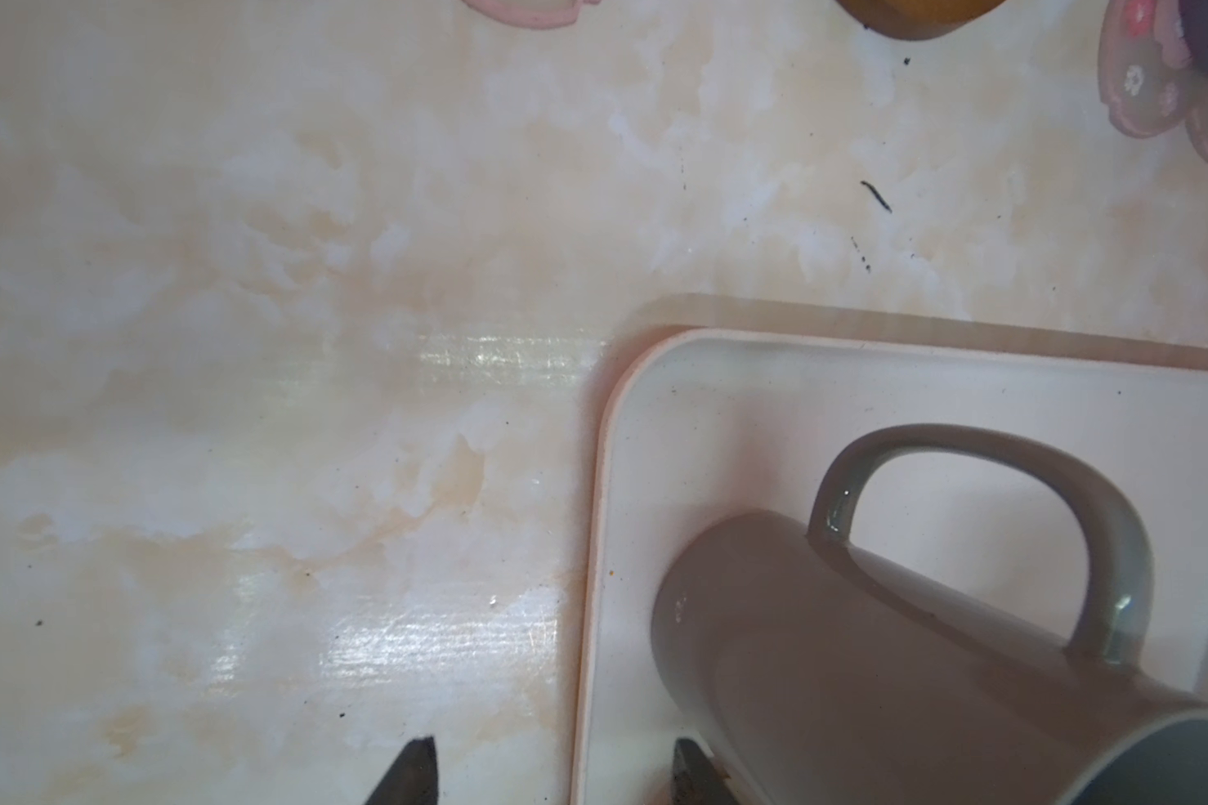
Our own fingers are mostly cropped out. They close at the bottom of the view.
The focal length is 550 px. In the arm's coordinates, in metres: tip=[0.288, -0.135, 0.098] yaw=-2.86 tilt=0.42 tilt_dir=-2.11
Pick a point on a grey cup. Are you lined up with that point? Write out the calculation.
Grey cup: pixel (1008, 797)
Going straight down, the gripper lands at: (473, 571)
Gap right in the image: about 0.071 m
Gap up in the image: about -0.003 m
Image right, in the arm's axes = (cos(yaw), sin(yaw)) = (cos(-2.86), sin(-2.86)) = (-0.961, -0.278)
Image up, in the arm's axes = (-sin(yaw), cos(yaw)) = (0.278, -0.961)
Move = gap right * image right + gap up * image up = 0.071 * (-0.961, -0.278) + (-0.003) * (0.278, -0.961) = (-0.069, -0.017) m
New position = tip + move = (0.288, -0.135) + (-0.069, -0.017) = (0.219, -0.152) m
Length of the move = sqrt((-0.069)^2 + (-0.017)^2) = 0.071 m
Lined up (within 0.02 m)? 0.071 >= 0.02, so no
